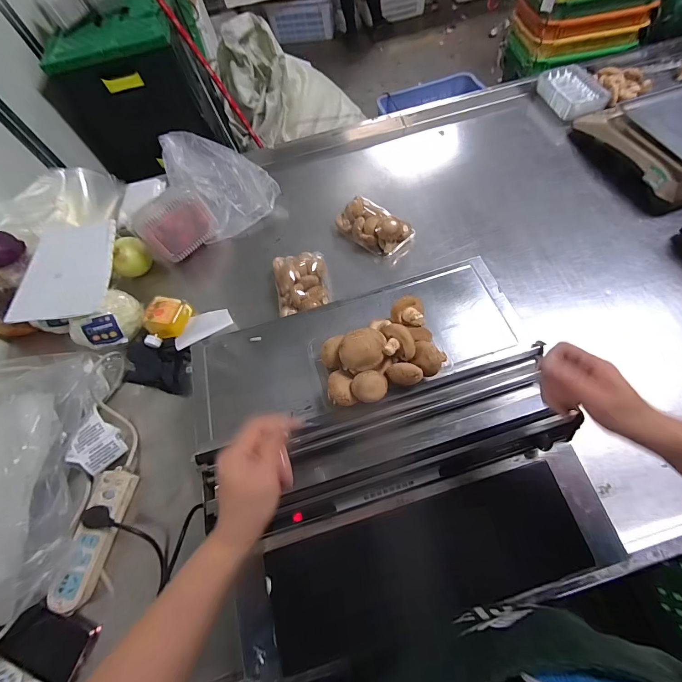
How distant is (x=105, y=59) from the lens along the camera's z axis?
100.7 centimetres

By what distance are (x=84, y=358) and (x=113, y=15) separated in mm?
1246

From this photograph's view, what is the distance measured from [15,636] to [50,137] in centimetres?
131.4

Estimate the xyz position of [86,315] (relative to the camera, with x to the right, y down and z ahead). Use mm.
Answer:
(-483, -52, 654)

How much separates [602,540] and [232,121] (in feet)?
6.530

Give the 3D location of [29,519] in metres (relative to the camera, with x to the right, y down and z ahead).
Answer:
(-0.510, 0.291, 0.584)

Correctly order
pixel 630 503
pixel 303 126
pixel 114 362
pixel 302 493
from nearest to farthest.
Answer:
1. pixel 302 493
2. pixel 630 503
3. pixel 114 362
4. pixel 303 126

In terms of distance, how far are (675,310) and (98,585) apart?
3.633 ft

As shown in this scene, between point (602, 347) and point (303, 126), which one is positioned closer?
point (602, 347)

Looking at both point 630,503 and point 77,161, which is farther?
point 77,161

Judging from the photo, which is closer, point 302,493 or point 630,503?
point 302,493

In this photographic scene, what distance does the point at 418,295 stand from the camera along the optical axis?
20.38 inches

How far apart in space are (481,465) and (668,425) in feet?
0.727

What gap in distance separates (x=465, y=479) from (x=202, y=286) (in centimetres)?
76.9

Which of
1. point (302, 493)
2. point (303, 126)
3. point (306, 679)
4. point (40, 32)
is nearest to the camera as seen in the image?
point (302, 493)

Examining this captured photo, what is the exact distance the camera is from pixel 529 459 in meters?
0.453

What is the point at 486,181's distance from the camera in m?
0.798

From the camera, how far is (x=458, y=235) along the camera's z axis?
75.1 cm

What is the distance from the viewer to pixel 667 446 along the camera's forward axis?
0.282m

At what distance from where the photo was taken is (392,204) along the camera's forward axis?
81.4cm

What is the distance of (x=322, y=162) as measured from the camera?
908mm

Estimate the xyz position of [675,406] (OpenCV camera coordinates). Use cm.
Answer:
(57.2, 11.1, 55.4)

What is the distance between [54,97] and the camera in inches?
43.83
